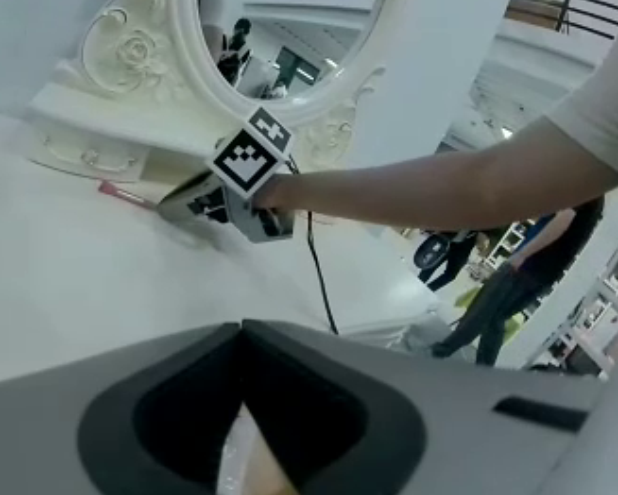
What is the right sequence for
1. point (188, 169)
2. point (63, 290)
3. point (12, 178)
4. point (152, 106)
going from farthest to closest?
point (188, 169) > point (152, 106) > point (12, 178) > point (63, 290)

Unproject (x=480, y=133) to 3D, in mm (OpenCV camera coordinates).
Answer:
(2829, -1661, 4212)

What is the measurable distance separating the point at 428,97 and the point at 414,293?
0.639 meters

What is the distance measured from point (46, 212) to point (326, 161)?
0.647 m

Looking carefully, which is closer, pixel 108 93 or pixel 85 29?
pixel 85 29

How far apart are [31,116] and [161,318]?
31.3 centimetres

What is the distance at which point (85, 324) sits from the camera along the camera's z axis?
0.644ft

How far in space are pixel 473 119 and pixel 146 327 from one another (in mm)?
5129

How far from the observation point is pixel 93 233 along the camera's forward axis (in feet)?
0.881

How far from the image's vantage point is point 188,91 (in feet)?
1.412

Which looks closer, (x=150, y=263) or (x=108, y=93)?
(x=150, y=263)

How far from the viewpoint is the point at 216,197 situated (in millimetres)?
329

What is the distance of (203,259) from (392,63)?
70.7 centimetres

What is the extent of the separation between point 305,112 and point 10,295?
0.631m

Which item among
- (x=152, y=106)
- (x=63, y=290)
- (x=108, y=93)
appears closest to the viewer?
(x=63, y=290)

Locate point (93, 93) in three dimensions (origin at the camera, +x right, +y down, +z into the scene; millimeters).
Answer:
(-341, -240, 328)

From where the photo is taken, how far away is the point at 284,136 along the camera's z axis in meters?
0.313

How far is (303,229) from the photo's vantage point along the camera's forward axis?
633 mm

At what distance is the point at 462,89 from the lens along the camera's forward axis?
3.231 ft

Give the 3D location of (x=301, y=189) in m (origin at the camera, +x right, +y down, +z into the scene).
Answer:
(-0.008, -0.069, 0.343)

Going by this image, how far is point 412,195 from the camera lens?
30.6cm

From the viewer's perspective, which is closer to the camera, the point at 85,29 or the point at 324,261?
the point at 85,29

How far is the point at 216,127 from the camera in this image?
50.8 cm
